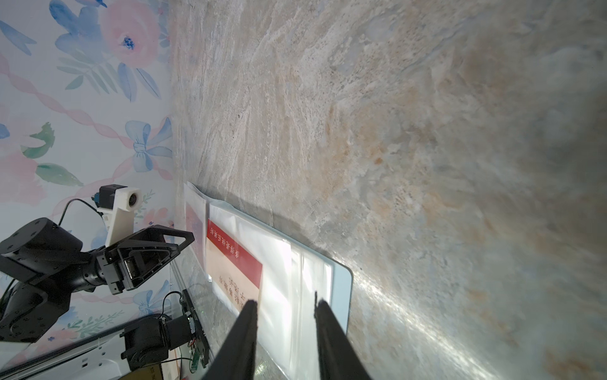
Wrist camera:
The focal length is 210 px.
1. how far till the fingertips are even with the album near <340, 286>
0.064 m.
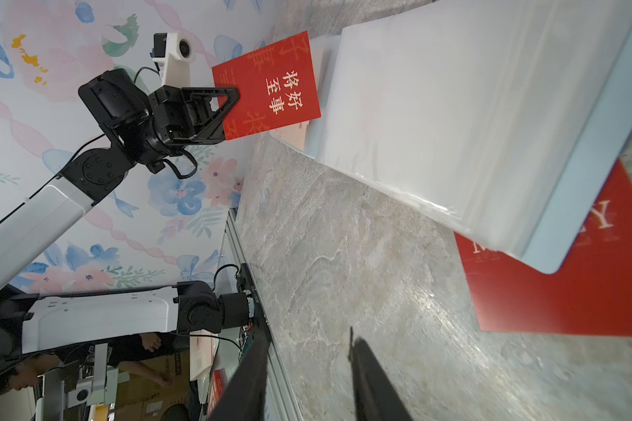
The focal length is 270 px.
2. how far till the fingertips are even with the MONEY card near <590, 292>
0.045 m.
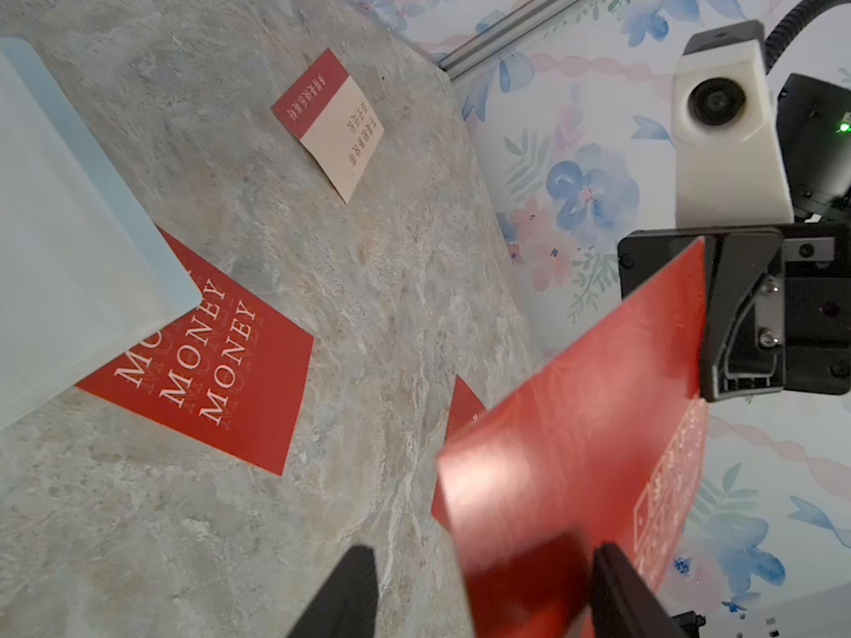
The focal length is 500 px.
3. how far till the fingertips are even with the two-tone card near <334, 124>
0.406 m.
